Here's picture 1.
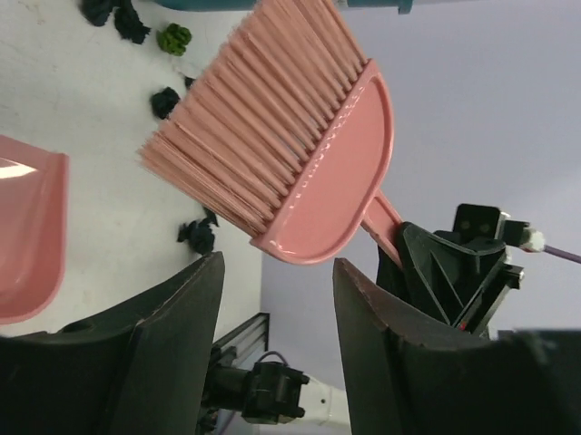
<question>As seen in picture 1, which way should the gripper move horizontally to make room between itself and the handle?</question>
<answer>Left</answer>
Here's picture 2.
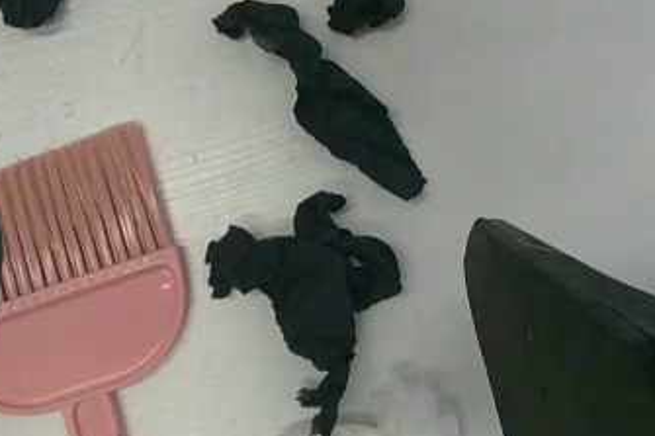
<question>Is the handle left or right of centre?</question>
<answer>Left</answer>
